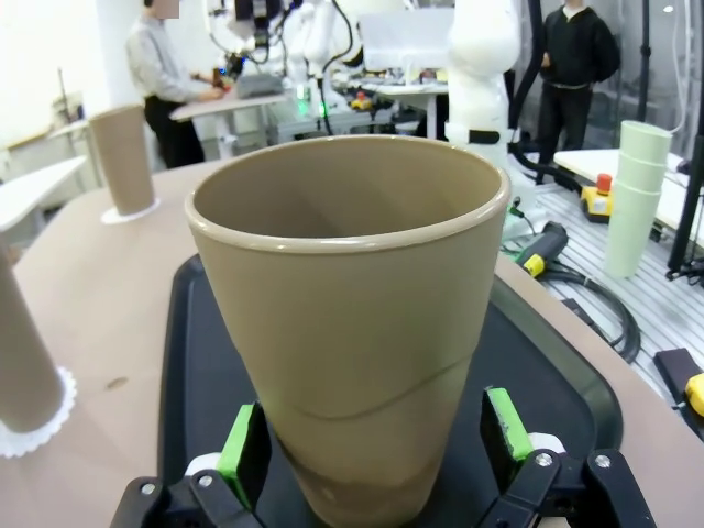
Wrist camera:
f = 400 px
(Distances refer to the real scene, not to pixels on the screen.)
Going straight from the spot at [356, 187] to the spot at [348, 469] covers 8.9 centimeters.
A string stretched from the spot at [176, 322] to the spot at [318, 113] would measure 195.5 centimeters.
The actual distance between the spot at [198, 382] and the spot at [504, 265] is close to 28.0 centimeters.
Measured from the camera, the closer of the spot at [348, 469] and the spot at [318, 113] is the spot at [348, 469].
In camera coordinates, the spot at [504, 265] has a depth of 35.5 centimeters.
